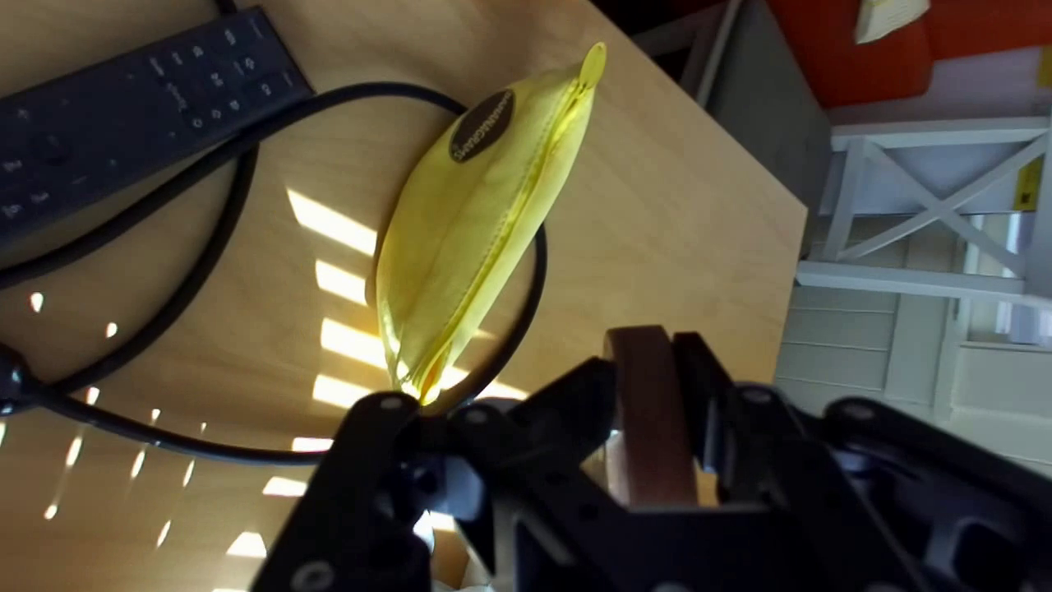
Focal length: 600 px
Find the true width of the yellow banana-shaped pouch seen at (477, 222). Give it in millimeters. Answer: 80 millimeters
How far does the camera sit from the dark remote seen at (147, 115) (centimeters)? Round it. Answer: 25 centimeters
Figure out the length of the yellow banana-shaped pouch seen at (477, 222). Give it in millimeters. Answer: 185 millimeters
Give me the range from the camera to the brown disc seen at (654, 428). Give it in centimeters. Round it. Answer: 15 centimeters
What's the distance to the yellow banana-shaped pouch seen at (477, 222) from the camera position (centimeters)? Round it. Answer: 32 centimeters
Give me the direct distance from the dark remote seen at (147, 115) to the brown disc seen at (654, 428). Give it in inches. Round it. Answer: 9 inches
